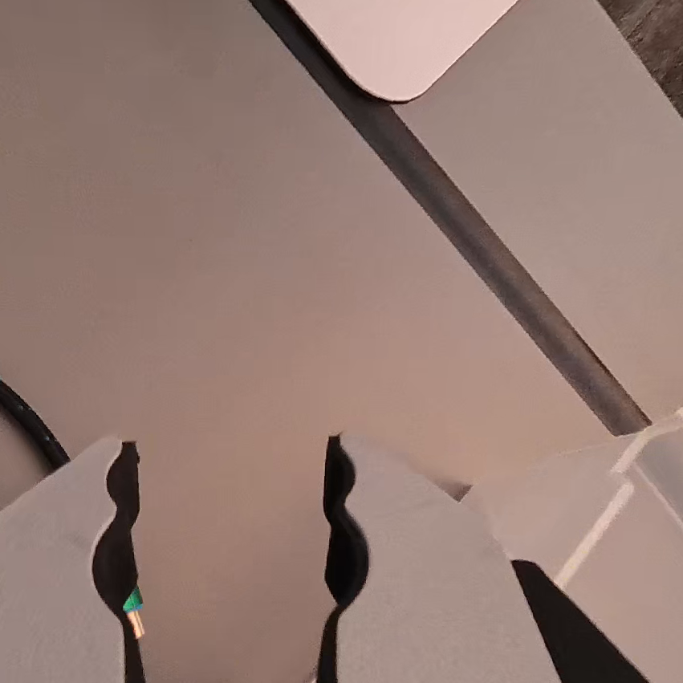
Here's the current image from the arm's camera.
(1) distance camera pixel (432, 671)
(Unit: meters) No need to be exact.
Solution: Approx. 0.07 meters.
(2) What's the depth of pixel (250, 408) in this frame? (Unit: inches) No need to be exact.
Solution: Approx. 10 inches.
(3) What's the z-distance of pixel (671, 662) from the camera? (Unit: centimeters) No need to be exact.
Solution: Approx. 29 centimeters.
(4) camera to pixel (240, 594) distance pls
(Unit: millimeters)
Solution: Approx. 236 millimeters.
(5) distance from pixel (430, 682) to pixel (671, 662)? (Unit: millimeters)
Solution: Approx. 283 millimeters.
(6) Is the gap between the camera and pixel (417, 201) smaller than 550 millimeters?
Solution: Yes.
